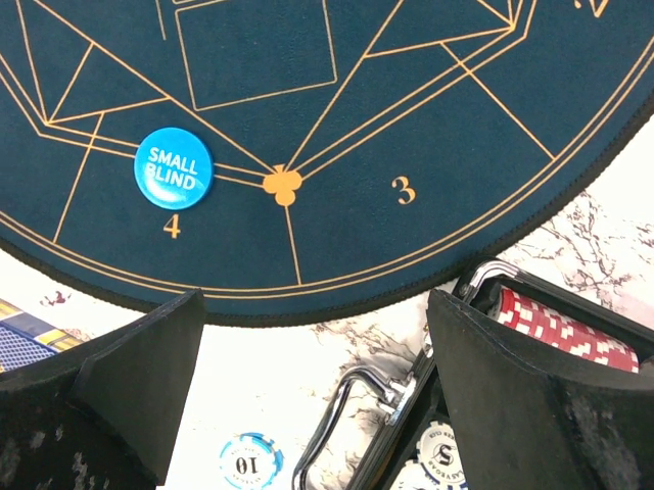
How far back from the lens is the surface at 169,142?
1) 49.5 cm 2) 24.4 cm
2)
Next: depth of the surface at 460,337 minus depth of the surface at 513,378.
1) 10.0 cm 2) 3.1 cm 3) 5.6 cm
2)
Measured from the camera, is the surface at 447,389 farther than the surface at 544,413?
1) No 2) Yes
2)
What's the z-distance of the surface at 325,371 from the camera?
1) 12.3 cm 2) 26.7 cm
2)
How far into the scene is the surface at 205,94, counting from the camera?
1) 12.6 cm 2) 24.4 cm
2)
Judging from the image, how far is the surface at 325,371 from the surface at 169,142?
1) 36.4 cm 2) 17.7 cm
2)
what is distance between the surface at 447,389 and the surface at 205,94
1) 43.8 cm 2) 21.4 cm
2)
